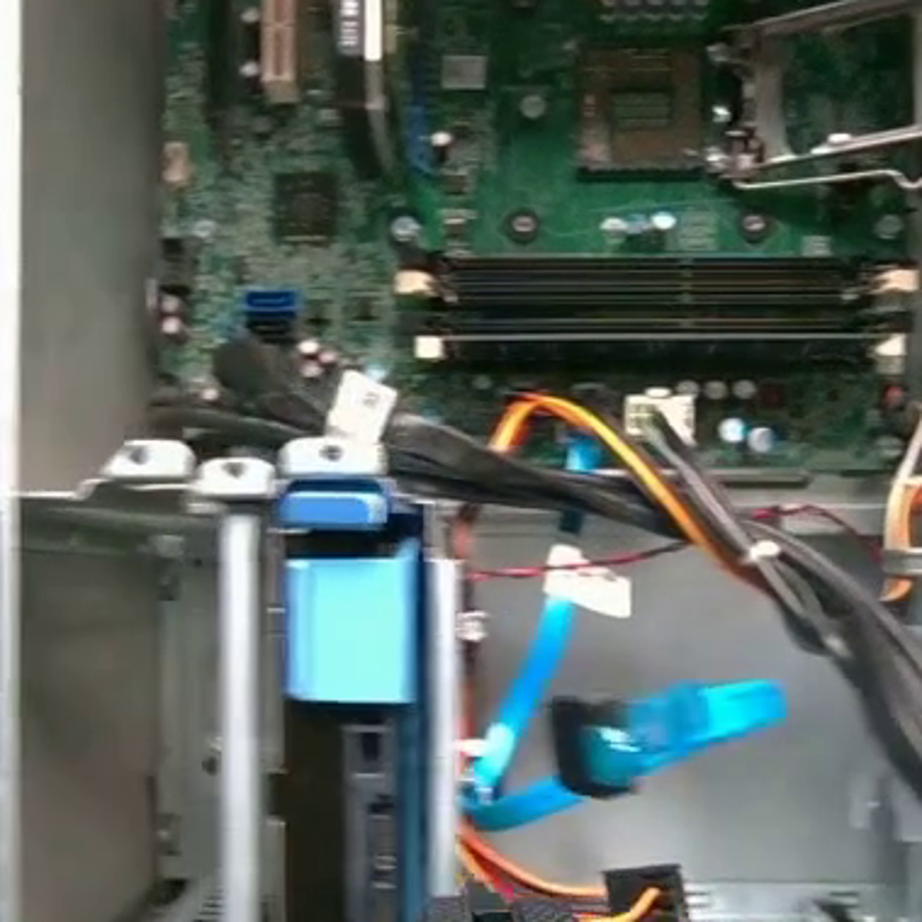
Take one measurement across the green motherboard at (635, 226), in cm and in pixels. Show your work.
True span ≈ 24.2 cm
Edges: (164, 226), (908, 226)
Span in the image = 908 - 164 = 744 px
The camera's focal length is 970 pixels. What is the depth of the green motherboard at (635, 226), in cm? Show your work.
Distance from the camera = focal length * true span / span in the image = 970 * 24.2 / 744 = 31.6 cm
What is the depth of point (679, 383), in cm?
30.4
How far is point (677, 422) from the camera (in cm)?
28.3
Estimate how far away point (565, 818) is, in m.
0.332
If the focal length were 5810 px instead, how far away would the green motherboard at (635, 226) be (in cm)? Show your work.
Distance from the camera = focal length * true span / span in the image = 5810 * 24.2 / 744 = 189.0 cm
